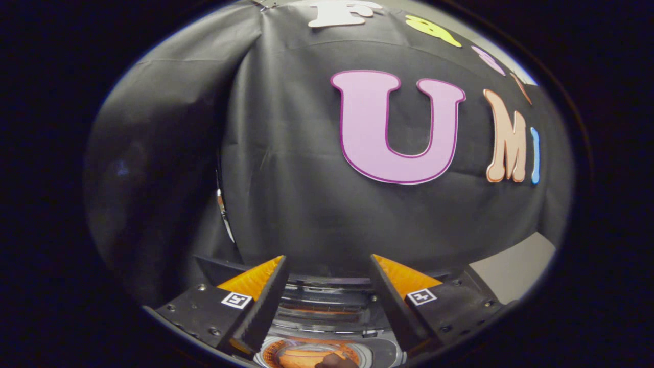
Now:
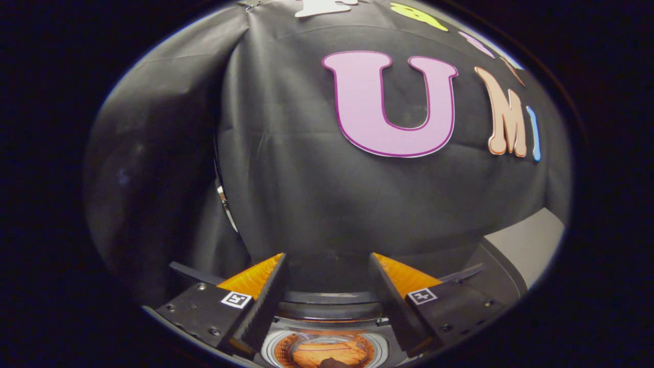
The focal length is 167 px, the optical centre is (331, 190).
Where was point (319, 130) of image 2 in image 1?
[326, 154]
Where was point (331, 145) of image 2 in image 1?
[335, 168]
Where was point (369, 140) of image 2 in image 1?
[370, 166]
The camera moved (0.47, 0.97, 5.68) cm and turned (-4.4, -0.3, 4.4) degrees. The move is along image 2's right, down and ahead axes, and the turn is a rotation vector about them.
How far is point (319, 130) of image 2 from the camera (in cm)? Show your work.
In image 1: (326, 154)
Lens distortion: too large to triangulate
Estimated depth: about 28.2 cm
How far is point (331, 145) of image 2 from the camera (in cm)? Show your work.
In image 1: (335, 168)
Lens distortion: too large to triangulate
Estimated depth: about 29.2 cm
